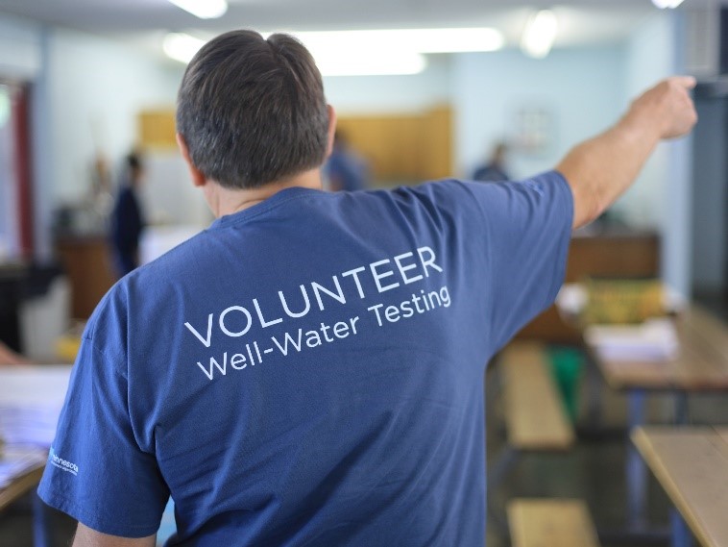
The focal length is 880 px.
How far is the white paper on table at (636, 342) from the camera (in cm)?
325.2
